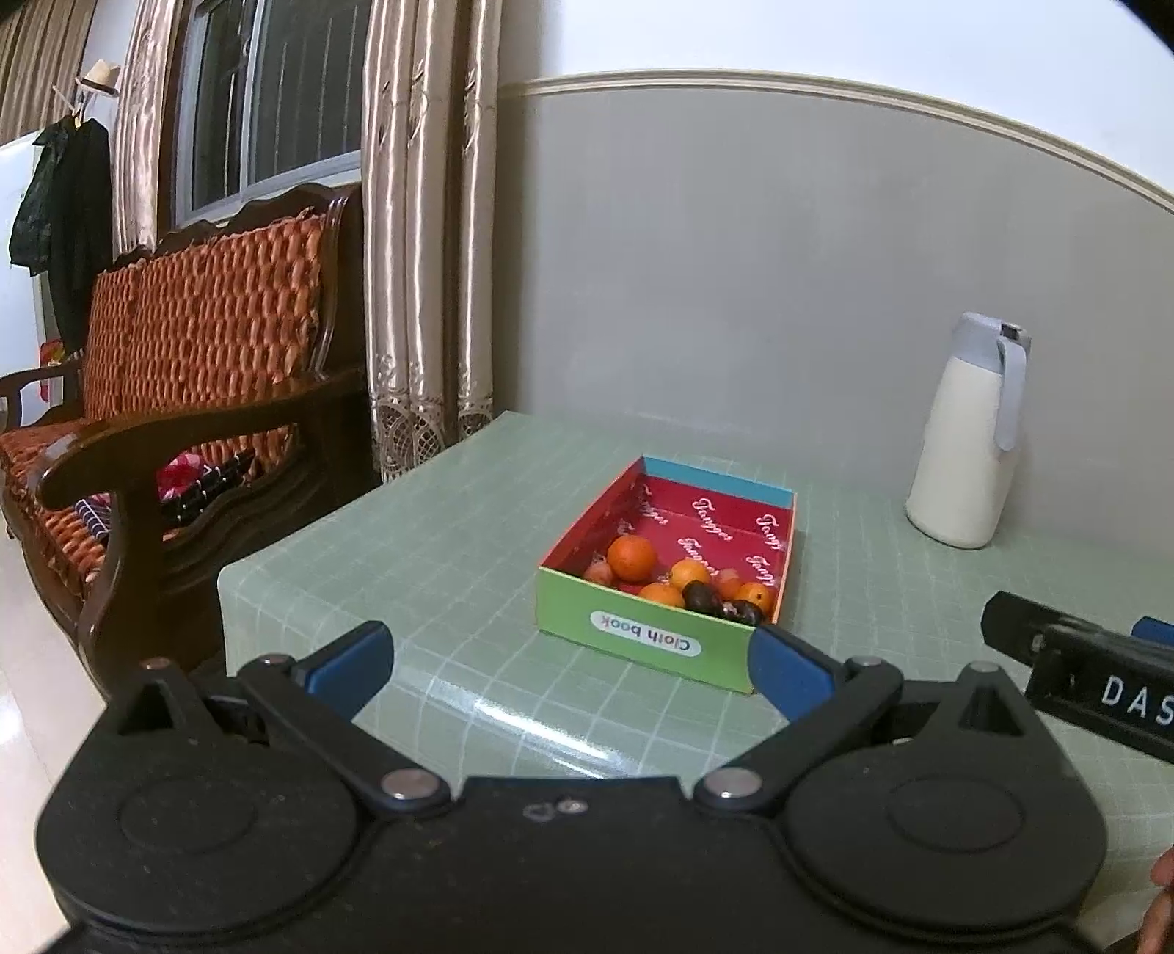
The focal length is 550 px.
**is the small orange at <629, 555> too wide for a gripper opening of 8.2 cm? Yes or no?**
no

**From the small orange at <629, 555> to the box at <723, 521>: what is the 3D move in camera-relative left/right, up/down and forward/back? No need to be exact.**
11 cm right, 2 cm up and 11 cm forward

